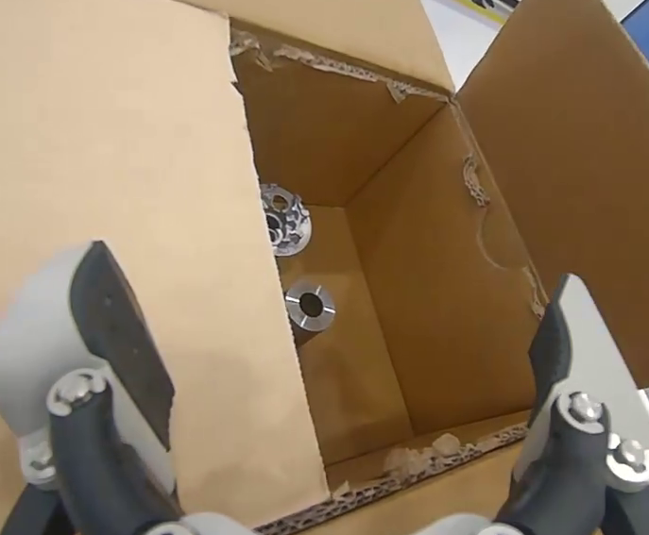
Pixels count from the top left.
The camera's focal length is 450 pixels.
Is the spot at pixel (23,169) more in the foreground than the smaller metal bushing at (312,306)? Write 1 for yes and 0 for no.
1
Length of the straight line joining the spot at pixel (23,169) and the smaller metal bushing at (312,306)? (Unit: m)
0.226
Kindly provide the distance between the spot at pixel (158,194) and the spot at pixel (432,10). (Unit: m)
2.690
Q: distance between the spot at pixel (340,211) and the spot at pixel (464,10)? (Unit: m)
2.773
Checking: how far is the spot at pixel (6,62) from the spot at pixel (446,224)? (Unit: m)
0.289
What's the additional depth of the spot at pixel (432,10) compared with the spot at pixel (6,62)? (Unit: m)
2.235
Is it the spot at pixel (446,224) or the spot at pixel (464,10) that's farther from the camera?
spot at pixel (464,10)
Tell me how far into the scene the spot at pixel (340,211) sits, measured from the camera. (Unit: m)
0.451
